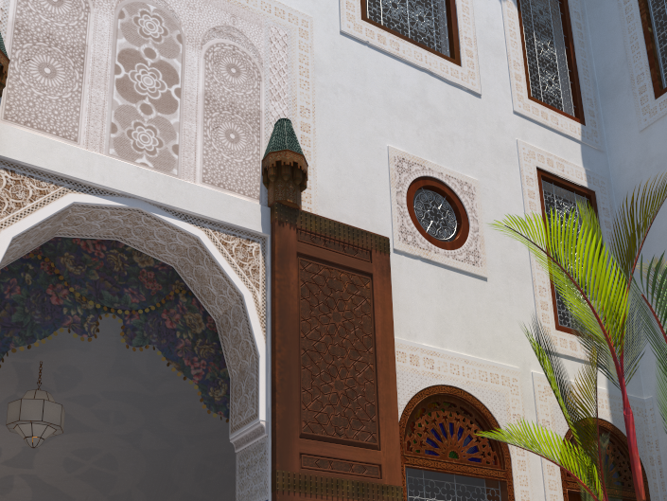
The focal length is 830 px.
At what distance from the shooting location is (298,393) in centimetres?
313

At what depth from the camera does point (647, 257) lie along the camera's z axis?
468cm

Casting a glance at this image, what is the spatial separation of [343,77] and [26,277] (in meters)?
1.81

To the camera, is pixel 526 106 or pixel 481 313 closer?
pixel 481 313

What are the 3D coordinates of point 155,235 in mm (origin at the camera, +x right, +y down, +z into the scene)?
(-695, -55, 3321)

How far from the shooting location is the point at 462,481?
6484mm

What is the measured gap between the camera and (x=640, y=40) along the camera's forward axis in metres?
5.22

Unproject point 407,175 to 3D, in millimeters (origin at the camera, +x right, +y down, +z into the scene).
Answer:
(351, -344, 4104)

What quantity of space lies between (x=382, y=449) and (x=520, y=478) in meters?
0.82

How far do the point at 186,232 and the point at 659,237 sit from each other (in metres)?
2.72

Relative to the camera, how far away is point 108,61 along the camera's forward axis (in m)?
3.43

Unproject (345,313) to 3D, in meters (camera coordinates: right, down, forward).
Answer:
(0.05, 0.26, 3.44)

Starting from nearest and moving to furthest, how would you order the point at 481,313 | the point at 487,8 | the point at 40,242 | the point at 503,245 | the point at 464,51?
the point at 40,242 < the point at 481,313 < the point at 503,245 < the point at 464,51 < the point at 487,8

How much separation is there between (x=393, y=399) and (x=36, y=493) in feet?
8.30

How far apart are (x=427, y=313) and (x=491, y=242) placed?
0.66 metres

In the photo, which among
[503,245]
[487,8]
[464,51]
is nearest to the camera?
[503,245]

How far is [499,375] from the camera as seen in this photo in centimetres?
386

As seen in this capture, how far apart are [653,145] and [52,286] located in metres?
3.41

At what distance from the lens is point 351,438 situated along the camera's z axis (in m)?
3.18

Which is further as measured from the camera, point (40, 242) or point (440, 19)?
point (440, 19)

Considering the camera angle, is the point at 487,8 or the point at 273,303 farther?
the point at 487,8

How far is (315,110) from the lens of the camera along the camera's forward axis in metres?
3.96

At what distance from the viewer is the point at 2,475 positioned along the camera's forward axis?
464 centimetres
